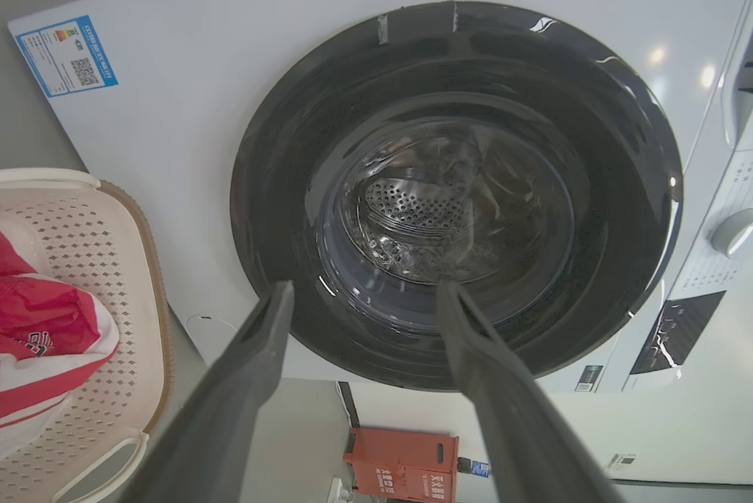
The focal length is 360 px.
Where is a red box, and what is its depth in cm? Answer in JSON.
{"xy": [400, 467], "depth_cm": 140.8}
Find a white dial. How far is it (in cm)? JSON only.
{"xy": [737, 232], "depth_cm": 36.1}
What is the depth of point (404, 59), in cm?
29.8
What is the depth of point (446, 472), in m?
1.340
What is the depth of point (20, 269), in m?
0.357
